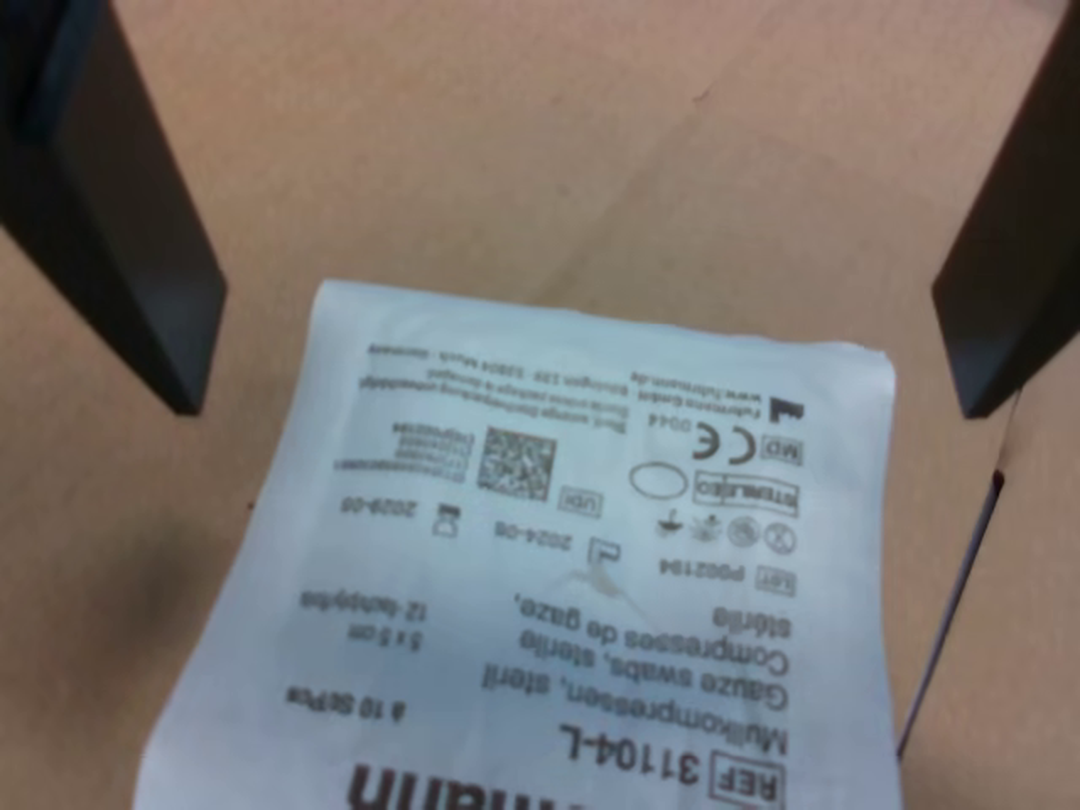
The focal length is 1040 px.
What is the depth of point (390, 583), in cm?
11.0
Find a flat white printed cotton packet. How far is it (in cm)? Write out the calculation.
Position in the image: (557, 589)
Edge pixels: (242, 545), (880, 545)
Size in pixels = 880 − 242 = 638 px
Physical size ≈ 7.2 cm
Depth = focal length × physical size / size in pixels = 1040 × 7.2 / 638 = 11.7 cm
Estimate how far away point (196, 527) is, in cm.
14.0
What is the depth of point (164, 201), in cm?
10.5
